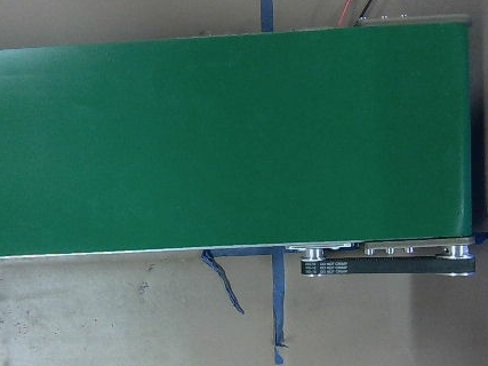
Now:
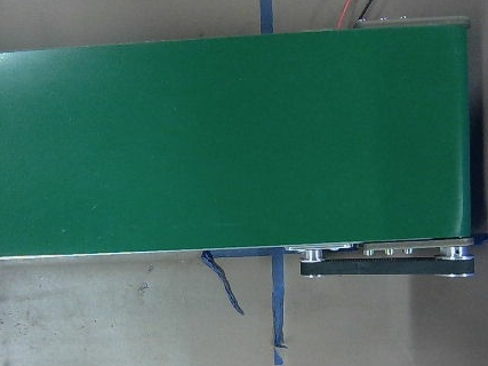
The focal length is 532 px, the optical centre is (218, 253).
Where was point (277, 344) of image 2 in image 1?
[277, 344]
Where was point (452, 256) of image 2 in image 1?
[452, 255]
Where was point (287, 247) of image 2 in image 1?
[288, 246]
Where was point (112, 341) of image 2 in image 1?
[112, 340]
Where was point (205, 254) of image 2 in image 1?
[205, 253]
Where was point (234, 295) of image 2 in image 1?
[235, 294]
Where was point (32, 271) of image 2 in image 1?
[32, 270]
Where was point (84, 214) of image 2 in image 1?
[83, 213]
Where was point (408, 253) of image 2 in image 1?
[409, 252]
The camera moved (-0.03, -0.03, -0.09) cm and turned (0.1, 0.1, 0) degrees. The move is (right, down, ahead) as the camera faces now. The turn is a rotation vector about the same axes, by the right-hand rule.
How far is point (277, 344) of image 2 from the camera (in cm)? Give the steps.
Match in image 1: (277, 344)
Lens distortion: small
Corrected for the turn = (277, 344) rotated by (-0.1, -0.1, 0) degrees = (276, 345)
Parallax in x = 276 - 277 = -1 px, too small to triangulate
Estimated depth: about 46.9 cm
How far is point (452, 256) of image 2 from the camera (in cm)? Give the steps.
Match in image 1: (452, 255)
Lens distortion: small
Corrected for the turn = (452, 255) rotated by (-0.1, -0.1, 0) degrees = (451, 256)
Parallax in x = 451 - 452 = -1 px, too small to triangulate
Estimated depth: about 38.4 cm
